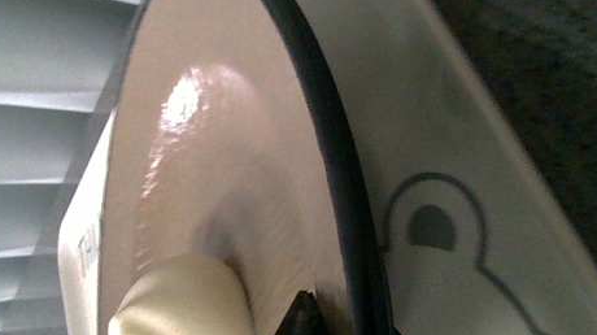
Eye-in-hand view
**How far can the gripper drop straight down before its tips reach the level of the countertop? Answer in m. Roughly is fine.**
About 0.05 m

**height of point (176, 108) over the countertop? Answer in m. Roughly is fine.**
About 0.04 m

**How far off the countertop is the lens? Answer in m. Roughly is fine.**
About 0.12 m

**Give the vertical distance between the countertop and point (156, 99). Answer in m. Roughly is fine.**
About 0.04 m

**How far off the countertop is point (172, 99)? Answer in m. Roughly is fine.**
About 0.04 m

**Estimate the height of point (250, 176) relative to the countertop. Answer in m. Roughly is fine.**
About 0.03 m

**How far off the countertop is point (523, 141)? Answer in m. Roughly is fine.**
About 0.00 m

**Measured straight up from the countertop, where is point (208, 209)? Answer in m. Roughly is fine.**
About 0.03 m

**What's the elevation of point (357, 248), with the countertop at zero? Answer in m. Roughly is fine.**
About 0.07 m

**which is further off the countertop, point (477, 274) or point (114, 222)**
Point (114, 222)

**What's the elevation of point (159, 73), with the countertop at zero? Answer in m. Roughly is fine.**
About 0.04 m

